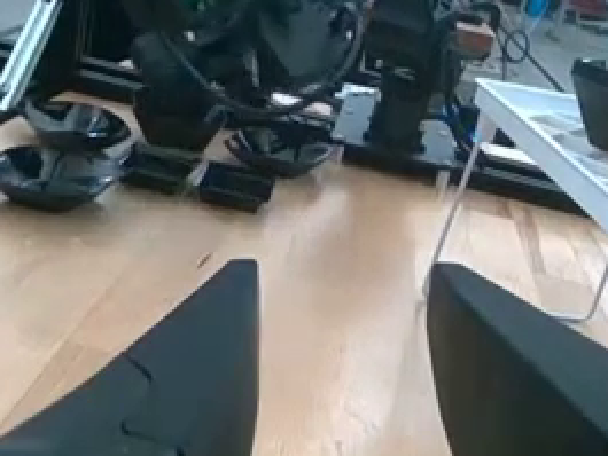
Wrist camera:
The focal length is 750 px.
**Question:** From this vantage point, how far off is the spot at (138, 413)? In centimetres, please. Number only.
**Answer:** 6.4

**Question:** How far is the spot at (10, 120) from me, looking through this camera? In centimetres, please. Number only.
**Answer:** 68.3

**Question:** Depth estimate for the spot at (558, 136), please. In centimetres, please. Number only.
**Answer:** 40.9

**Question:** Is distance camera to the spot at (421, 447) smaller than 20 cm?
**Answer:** No.

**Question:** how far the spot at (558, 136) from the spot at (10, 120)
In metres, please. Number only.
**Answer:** 0.499

